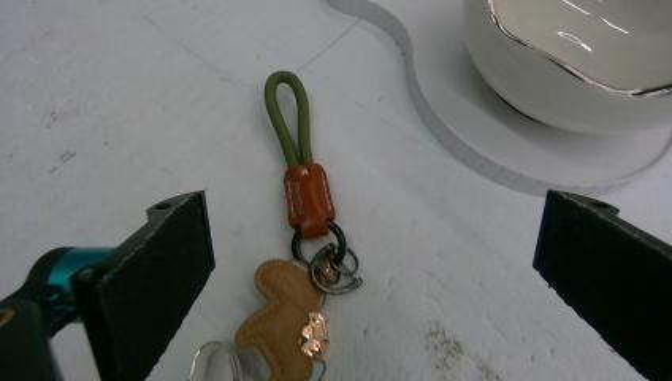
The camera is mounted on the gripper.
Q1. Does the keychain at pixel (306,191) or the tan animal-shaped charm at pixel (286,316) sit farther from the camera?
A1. The keychain

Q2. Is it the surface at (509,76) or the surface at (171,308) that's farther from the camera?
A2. The surface at (509,76)

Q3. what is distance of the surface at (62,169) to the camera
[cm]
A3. 18.9 centimetres

